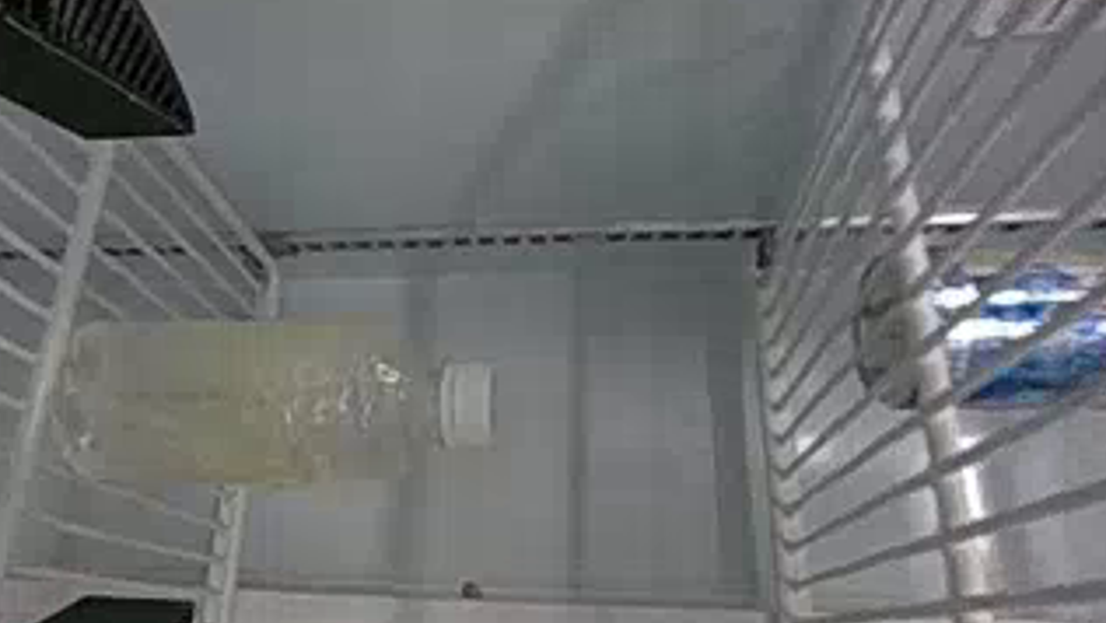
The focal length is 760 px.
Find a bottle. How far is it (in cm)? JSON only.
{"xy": [197, 400], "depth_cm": 25.5}
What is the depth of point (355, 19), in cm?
27.6
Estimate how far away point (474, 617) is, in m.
0.375
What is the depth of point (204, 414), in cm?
25.4
